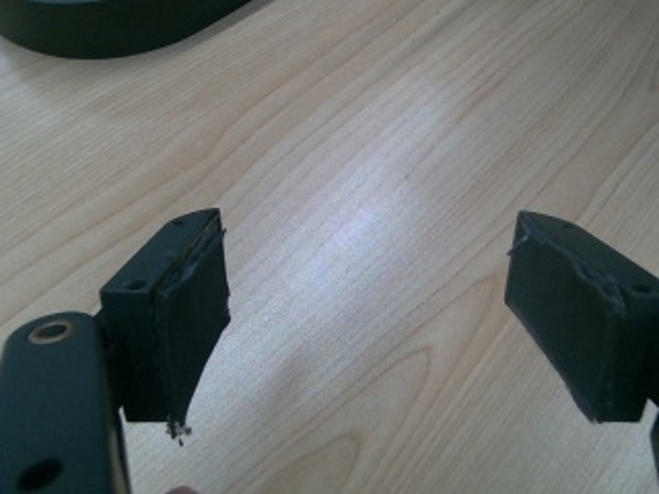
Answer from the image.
Q1. How far is the spot at x=390, y=460 from me, looking through this camera in centimetres? Reply in plain English.
A1. Along the camera's viewing axis, the spot at x=390, y=460 is 14.5 centimeters out.

Q2. Estimate depth: the spot at x=567, y=237. Report lengths in centimetres. Reply in plain English.
A2. The range from the camera to the spot at x=567, y=237 is 9.0 centimeters.

Q3. What distance separates the spot at x=538, y=83 from the camera in centimetres? Reply in plain English.
A3. From where the picture was taken, the spot at x=538, y=83 is about 21.8 centimeters away.

Q4. Depth-wise, which is further back, the spot at x=223, y=93 or the spot at x=596, y=427? Reply in plain English.
A4. Of the spot at x=223, y=93 and the spot at x=596, y=427, the more distant from the viewpoint is the spot at x=223, y=93.

Q5. Is the spot at x=311, y=143 nearer than 9.1 centimeters to the camera or not? (Y/N)
A5. N

Q6. Does the spot at x=120, y=161 lie beyond 50 centimeters of the camera? (Y/N)
A6. N

Q7. I want to know how far the spot at x=223, y=93 is from the spot at x=120, y=161. Report lengths in centimetres. Reply in plain English.
A7. A straight line from the spot at x=223, y=93 to the spot at x=120, y=161 would be 5.6 centimeters long.

